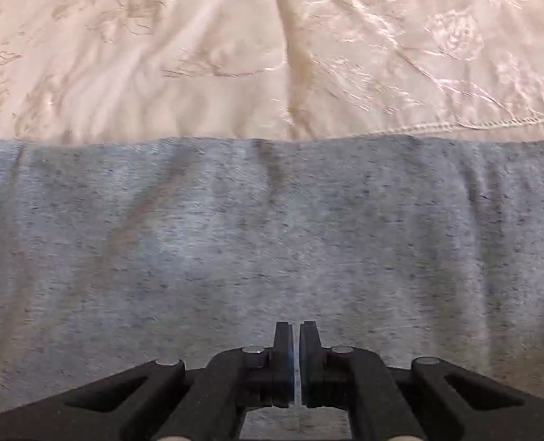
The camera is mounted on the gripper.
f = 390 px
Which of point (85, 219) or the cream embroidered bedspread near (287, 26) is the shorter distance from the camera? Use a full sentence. Comparing how far point (85, 219) and the cream embroidered bedspread near (287, 26) are from the camera, the nearer is point (85, 219).
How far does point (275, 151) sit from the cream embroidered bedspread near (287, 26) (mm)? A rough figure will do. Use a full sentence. distance from the cream embroidered bedspread near (287, 26) to point (275, 151) is roughly 114 mm
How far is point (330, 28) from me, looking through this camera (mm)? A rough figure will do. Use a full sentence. Seen from the camera, point (330, 28) lies at a depth of 264 mm.
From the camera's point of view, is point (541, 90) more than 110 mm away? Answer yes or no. Yes.
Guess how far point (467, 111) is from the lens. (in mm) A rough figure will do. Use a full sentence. Relative to the camera, point (467, 111) sits at a depth of 240 mm.
